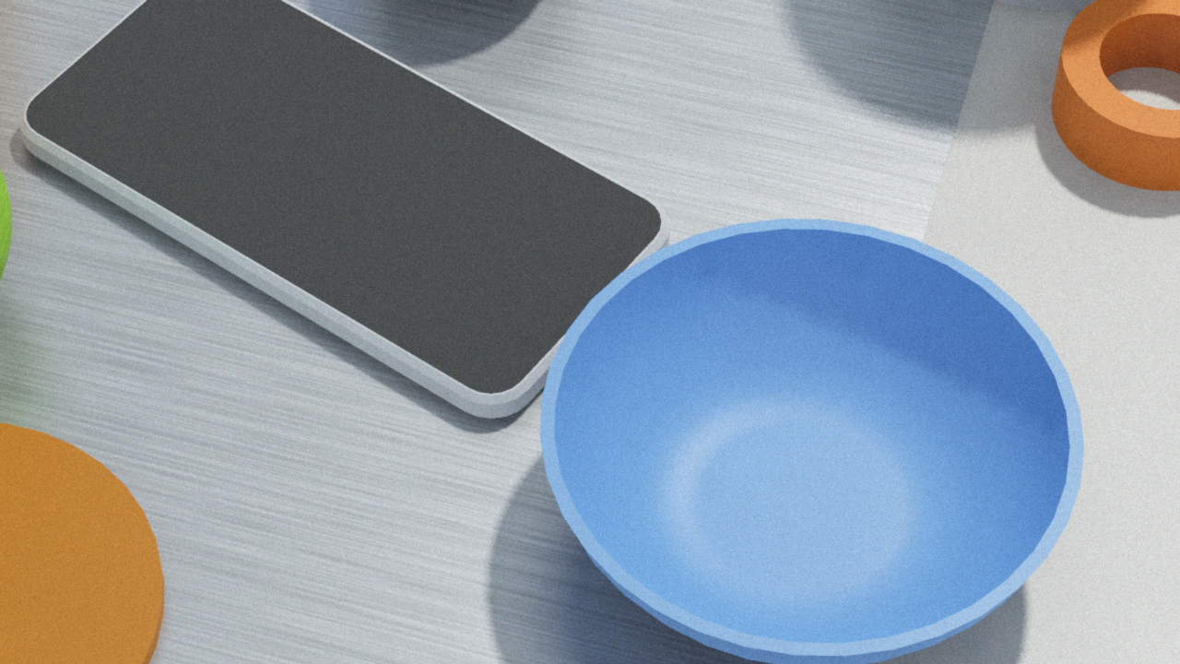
How far away from the viewer does the phone near [347, 189] sit?
The phone near [347, 189] appears at a camera distance of 687 millimeters.
How far away from the viewer does the bowl near [811, 441] sit?
The bowl near [811, 441] appears at a camera distance of 647 millimeters.
How far away from the viewer does pixel [939, 372] sit?
Pixel [939, 372] appears at a camera distance of 647 millimeters.
How far away from the viewer does pixel [364, 432] sit?
Pixel [364, 432] appears at a camera distance of 653 millimeters.
How far away from the viewer does pixel [210, 656] sit?
Pixel [210, 656] appears at a camera distance of 616 millimeters.
